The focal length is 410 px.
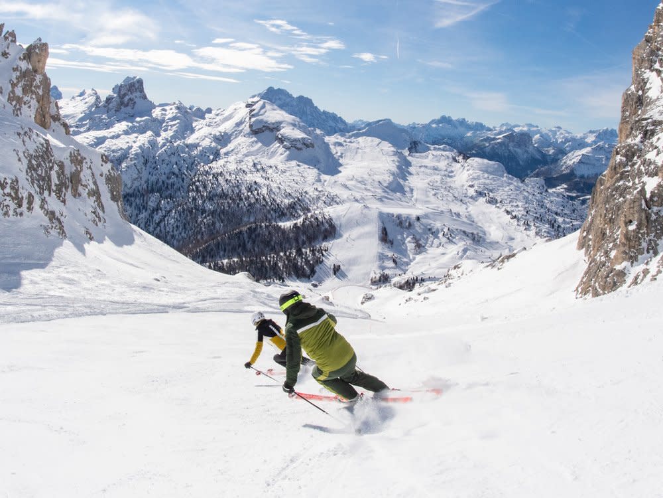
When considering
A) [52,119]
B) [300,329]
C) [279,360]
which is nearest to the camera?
[300,329]

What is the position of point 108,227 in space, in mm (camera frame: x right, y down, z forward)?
(-26059, -2517, 48062)

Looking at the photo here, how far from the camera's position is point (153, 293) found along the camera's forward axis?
27453 mm

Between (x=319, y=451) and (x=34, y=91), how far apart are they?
67.6 meters

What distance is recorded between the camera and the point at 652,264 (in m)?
30.8

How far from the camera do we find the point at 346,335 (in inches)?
798

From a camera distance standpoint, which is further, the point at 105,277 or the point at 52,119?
the point at 52,119

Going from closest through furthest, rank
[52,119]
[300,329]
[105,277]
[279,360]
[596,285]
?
1. [300,329]
2. [279,360]
3. [105,277]
4. [596,285]
5. [52,119]

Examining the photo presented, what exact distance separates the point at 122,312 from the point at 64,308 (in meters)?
2.58

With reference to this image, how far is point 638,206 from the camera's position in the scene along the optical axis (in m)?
34.0

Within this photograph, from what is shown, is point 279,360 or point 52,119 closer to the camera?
point 279,360

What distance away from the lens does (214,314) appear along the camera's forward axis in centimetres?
2403

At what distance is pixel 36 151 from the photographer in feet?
138

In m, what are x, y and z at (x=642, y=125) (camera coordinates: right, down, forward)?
(31.09, -12.35, 41.09)

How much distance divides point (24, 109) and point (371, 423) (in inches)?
2517

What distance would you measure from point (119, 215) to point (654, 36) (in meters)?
67.3

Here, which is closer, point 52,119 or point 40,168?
point 40,168

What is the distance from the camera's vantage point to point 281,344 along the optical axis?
40.8ft

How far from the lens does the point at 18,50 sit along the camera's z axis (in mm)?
58500

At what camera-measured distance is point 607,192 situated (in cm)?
4434

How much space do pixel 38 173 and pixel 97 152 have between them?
80.1 ft

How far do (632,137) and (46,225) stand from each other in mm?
55536

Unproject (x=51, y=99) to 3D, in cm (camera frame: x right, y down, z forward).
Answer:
(-4172, -2227, 6128)
